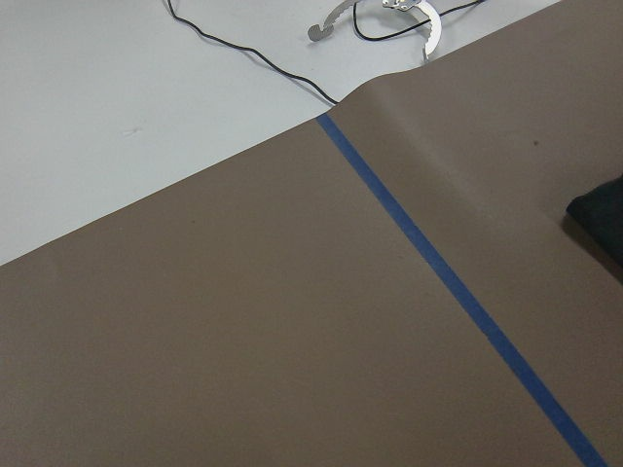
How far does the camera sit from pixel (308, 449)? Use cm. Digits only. 25.3
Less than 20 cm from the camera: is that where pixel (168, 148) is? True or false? false
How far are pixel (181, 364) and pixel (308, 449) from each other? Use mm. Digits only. 94
